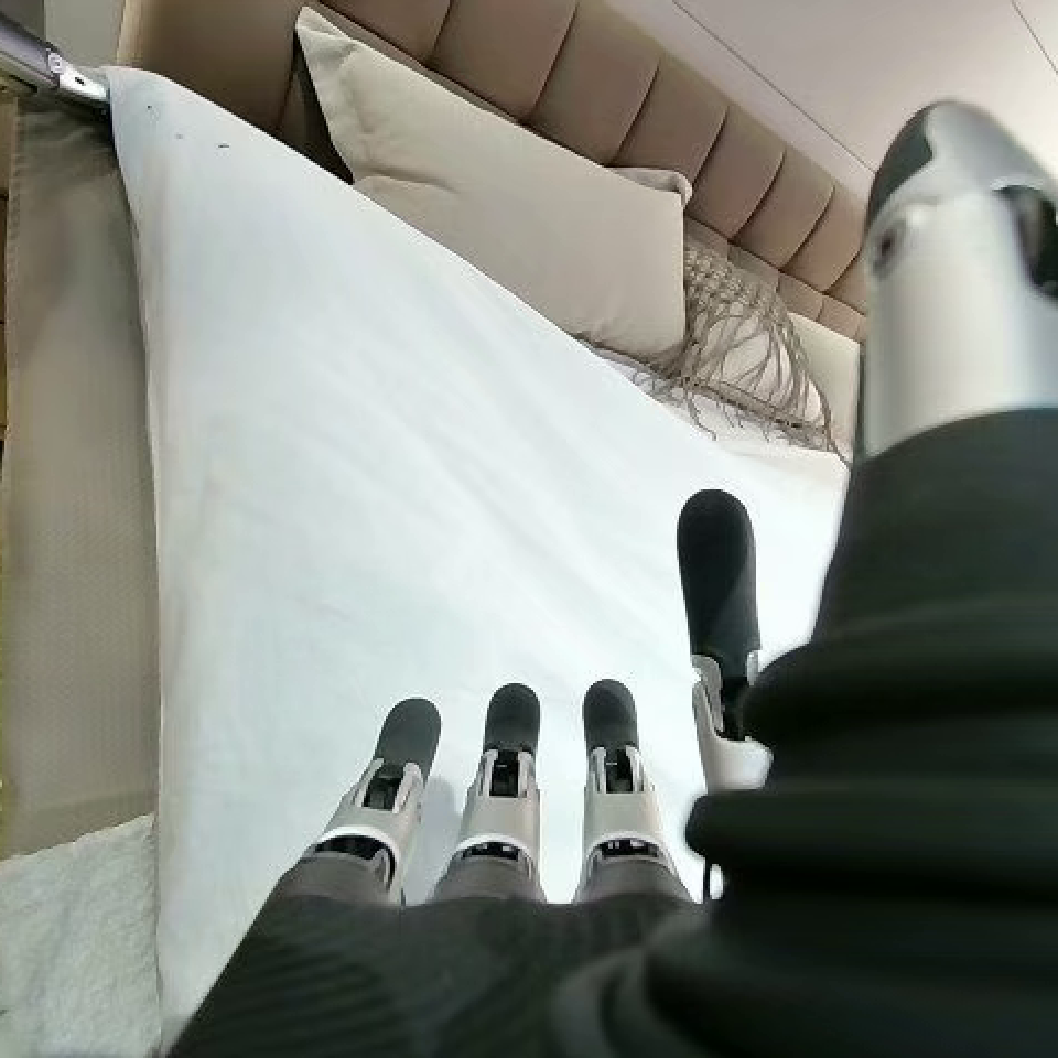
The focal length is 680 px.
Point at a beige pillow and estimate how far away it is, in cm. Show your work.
Pixel: (574, 236)
Endpoints: (324, 113), (681, 292)
Span in the image = sqrt((681 - 324)^2 + (292 - 113)^2) = 399 px
Physical span: about 58.4 cm
Distance from the camera = focal length * physical span / span in the image = 680 * 58.4 / 399 = 99.5 cm
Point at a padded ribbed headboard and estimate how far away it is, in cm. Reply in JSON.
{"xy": [563, 67], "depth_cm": 104.8}
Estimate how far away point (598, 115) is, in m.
1.119
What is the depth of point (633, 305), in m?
1.066
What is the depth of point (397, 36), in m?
0.950
